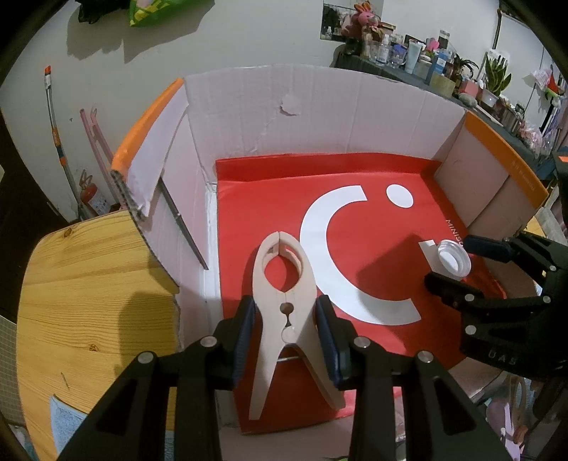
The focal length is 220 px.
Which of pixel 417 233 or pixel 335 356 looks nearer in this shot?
pixel 335 356

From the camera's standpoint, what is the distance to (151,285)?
5.74 inches

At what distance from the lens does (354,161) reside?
19.3 cm

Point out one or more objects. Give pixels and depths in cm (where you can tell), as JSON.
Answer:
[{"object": "wooden table", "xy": [89, 284]}, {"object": "pale wooden clip", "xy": [302, 270], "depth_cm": 12.7}, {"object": "cardboard box", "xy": [284, 117], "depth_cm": 14.8}]

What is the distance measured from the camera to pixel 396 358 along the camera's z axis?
0.07 metres

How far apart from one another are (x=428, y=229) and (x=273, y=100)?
0.18 m

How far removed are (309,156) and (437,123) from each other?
0.14 metres

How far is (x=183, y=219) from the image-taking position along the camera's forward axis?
0.11m

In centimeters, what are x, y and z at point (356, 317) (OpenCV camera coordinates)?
(4.7, 4.6, 13.0)

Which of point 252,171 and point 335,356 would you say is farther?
point 252,171

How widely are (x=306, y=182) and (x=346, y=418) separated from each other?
19.0 cm

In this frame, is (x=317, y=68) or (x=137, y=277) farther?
(x=137, y=277)

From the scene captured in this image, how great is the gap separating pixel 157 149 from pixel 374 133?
0.18 m

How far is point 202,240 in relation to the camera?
0.472 ft

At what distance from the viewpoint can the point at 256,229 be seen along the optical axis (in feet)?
0.55

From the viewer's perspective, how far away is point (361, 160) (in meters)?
0.19

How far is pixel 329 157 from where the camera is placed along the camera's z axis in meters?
0.18

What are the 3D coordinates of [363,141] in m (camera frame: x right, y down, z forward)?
(0.074, -0.097, 0.176)
